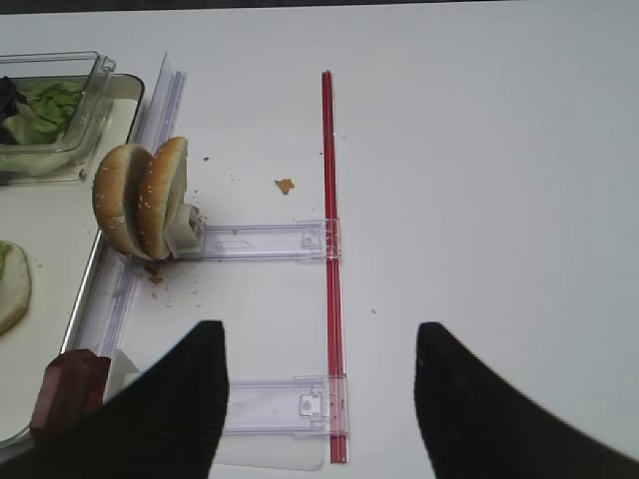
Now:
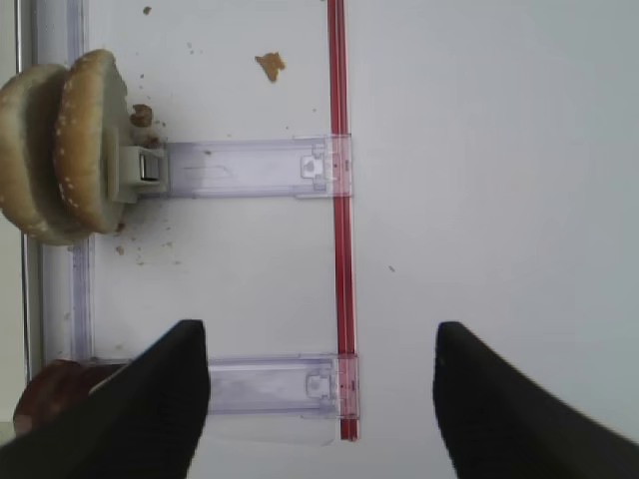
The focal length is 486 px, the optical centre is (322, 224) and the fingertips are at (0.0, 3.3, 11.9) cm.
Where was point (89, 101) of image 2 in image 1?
[168, 161]
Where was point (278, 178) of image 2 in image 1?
[284, 247]
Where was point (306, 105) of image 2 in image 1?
[307, 207]
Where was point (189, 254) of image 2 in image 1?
[209, 300]
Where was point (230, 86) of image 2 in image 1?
[255, 196]
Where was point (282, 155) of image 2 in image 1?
[288, 233]
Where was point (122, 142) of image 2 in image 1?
[180, 202]
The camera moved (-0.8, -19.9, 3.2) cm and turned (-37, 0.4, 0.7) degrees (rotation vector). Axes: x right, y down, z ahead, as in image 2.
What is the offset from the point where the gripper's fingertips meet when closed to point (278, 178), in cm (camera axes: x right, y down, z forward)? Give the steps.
Match in image 1: (284, 247)
Lens distortion: small
Without the rotation = (284, 247) rotated by (37, -0.4, -0.7) degrees = (270, -107)
Shift in y = -107 − 178 = -285 px
Pixels from centre = -107 − 224 = -331 px
Depth = (focal length × move down − pixels from centre × move ahead) / shift = (486 × (-19.9) − (-331) × 3.2) / (-285) = (-9671.4 − (-1059.2)) / (-285) = -8612.2 / (-285) = 30.2 cm
Right of the camera = (x − centre x) × depth / focal length = (278 − 322) × 30.2 / 486 = -2.7 cm
Down from the camera = (y − centre y) × depth / focal length = (178 − 224) × 30.2 / 486 = -2.9 cm
Offset = (right, down, depth) − fingertips = (-2.7, -2.9, 30.2) − (0.0, 3.3, 11.9) = (-2.7, -6.2, 18.3) cm
Between the fingers? no
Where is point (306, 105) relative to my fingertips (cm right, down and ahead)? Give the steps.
Match in image 1: (307, 207)
Lens distortion: small
Without the rotation = (307, 207) rotated by (37, -0.4, -0.7) degrees = (296, -169)
Shift in y = -169 − 105 = -274 px
Pixels from centre = -169 − 224 = -393 px
Depth = (focal length × move down − pixels from centre × move ahead) / shift = (486 × (-19.9) − (-393) × 3.2) / (-274) = (-9671.4 − (-1257.6)) / (-274) = -8413.8 / (-274) = 30.7 cm
Right of the camera = (x − centre x) × depth / focal length = (306 − 322) × 30.7 / 486 = -1.0 cm
Down from the camera = (y − centre y) × depth / focal length = (105 − 224) × 30.7 / 486 = -7.5 cm
Offset = (right, down, depth) − fingertips = (-1.0, -7.5, 30.7) − (0.0, 3.3, 11.9) = (-1.0, -10.8, 18.8) cm
Between the fingers? no
